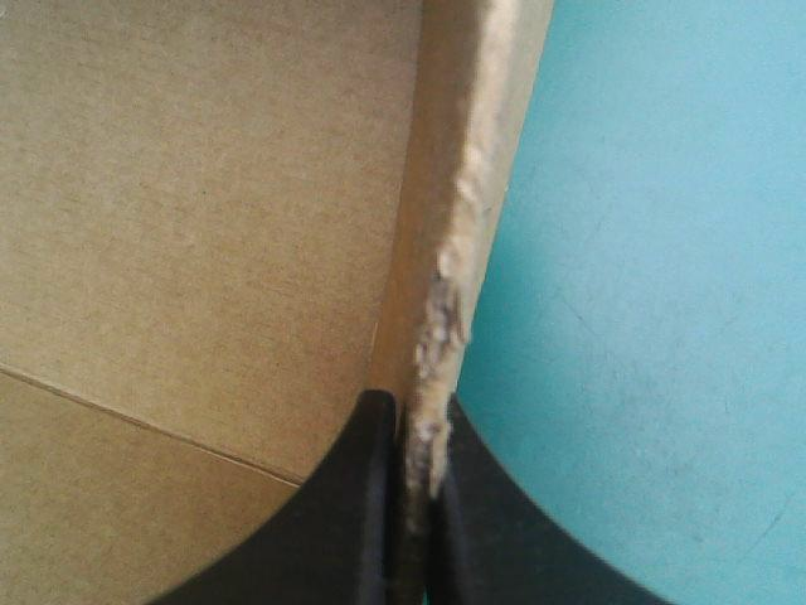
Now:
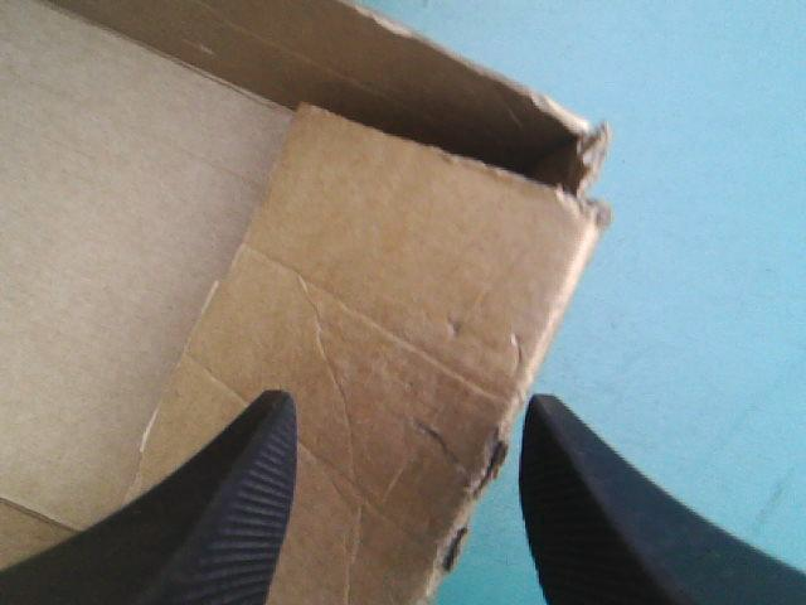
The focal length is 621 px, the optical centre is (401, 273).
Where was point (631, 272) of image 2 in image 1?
[769, 313]
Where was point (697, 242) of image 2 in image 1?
out of view
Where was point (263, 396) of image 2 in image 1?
on the gripper
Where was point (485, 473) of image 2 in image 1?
moved
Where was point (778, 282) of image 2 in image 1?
out of view
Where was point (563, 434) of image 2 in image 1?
on the gripper
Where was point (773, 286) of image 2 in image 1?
out of view
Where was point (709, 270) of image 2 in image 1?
out of view
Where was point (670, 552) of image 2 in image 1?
on the gripper
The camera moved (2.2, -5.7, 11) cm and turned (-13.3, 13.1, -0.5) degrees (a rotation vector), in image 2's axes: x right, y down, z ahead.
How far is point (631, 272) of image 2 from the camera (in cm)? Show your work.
Match in image 1: (769, 313)
Lens distortion: small
With the camera's turn undone = (769, 313) rotated by (13.3, -13.1, 0.5) degrees = (600, 173)
Parallax in y = 173 − 272 = -99 px
Pixels from centre = 173 − 273 = -100 px
Depth = (focal length × move down − pixels from centre × move ahead) / parallax = (621 × (-5.7) − (-100) × 11) / (-99) = (-3539.7 − (-1100)) / (-99) = -2439.7 / (-99) = 24.6 cm
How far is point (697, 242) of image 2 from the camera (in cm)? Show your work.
Match in image 1: out of view, so can't triangulate
Depth by eye ≈ 24.0 cm
